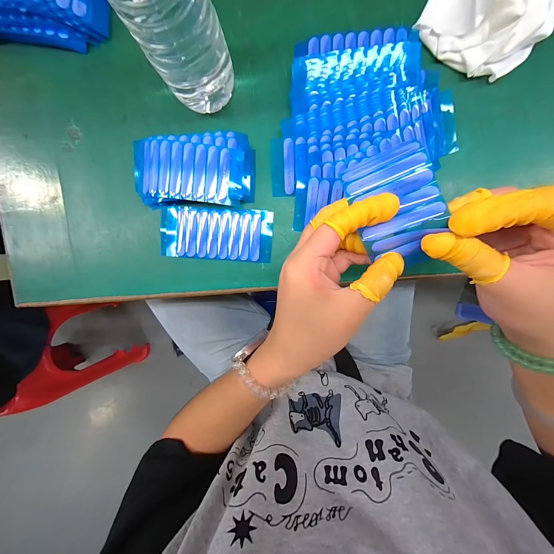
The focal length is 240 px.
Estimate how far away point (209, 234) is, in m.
0.261
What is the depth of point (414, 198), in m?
0.158
